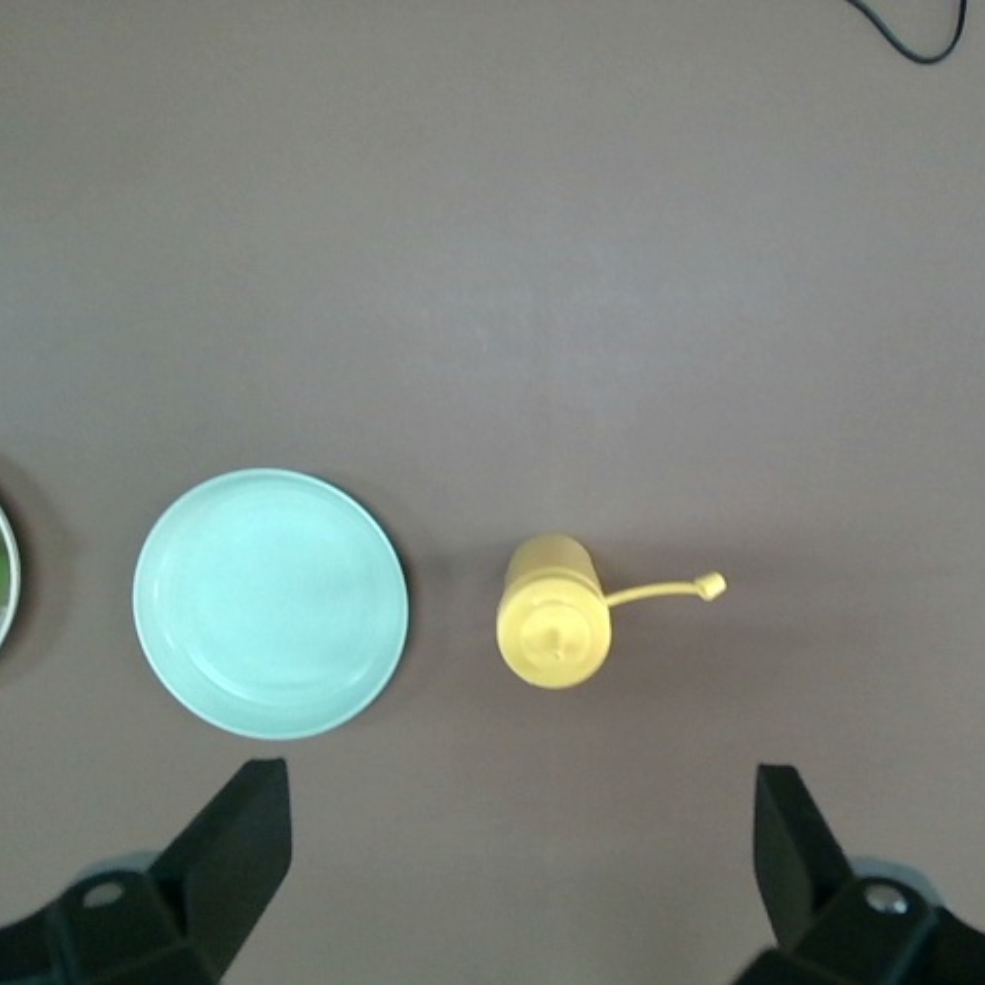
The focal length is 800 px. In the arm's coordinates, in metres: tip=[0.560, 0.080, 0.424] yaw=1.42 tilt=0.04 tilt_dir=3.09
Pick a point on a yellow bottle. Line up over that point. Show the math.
Yellow bottle: at (550, 626)
Going straight down, the gripper lands at: (562, 547)
Error right in the picture ~ -0.005 m
Error up in the picture ~ -0.029 m
Picture right, in the arm's axes = (cos(yaw), sin(yaw)) = (cos(1.42), sin(1.42)) = (0.150, 0.989)
Picture up, in the arm's axes = (-sin(yaw), cos(yaw)) = (-0.989, 0.150)
Move = error right * picture right + error up * picture up = -0.005 * (0.150, 0.989) + (-0.029) * (-0.989, 0.150) = (0.028, -0.009) m
Goal = tip + move = (0.560, 0.080) + (0.028, -0.009) = (0.588, 0.071) m
Length of the move = sqrt(0.028**2 + (-0.009)**2) = 0.029 m
Already lined up (within 0.02 m)? 0.029 >= 0.02, so no
